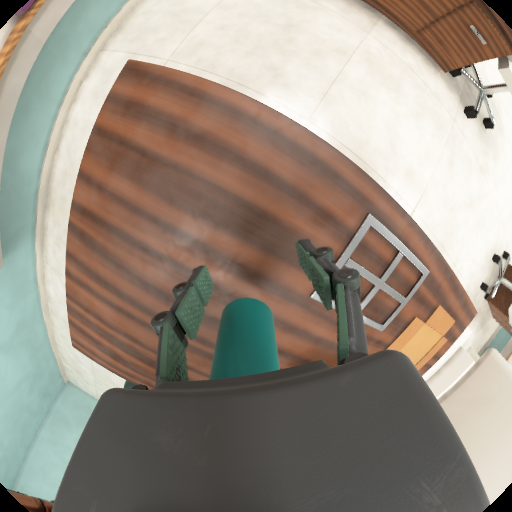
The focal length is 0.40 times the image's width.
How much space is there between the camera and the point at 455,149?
2.556ft

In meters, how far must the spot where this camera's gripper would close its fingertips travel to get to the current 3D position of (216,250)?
0.097

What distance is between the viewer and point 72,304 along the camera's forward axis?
11.45 inches

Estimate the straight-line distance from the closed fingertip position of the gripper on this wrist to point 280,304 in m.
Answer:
0.132

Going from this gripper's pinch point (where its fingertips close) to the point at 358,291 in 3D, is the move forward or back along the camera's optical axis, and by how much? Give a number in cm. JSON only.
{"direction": "back", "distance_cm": 6.8}

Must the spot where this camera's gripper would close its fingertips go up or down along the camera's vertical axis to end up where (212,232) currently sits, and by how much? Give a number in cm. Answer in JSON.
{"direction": "up", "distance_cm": 4.3}

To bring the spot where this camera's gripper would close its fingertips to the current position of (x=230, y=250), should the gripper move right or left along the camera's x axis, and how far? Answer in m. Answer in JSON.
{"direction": "left", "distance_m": 0.029}

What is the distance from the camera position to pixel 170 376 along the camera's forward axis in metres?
0.072

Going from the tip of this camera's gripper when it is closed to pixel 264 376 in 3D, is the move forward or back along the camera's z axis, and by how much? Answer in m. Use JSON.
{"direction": "back", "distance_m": 0.121}

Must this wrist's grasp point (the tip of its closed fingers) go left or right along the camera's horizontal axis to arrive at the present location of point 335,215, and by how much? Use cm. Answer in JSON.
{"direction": "right", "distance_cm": 10.0}

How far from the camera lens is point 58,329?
134.5 cm

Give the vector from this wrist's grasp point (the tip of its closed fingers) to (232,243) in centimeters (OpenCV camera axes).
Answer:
(-2.6, -3.0, 7.9)

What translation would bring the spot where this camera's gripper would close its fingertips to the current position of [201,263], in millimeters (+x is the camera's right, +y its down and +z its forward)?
(-68, -5, 89)

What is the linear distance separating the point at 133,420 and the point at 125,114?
0.296 metres

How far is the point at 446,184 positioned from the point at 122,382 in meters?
3.334

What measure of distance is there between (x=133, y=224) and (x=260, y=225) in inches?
6.56

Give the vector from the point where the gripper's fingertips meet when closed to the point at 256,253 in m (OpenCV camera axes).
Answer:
(0.003, -0.018, 0.085)

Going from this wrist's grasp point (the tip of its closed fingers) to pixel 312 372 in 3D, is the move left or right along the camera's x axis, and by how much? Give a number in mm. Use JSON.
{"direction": "right", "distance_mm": 16}

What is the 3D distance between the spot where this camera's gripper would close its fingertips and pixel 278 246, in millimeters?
91

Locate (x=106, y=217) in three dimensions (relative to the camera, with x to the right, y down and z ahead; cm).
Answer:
(-20.8, -5.4, 23.1)
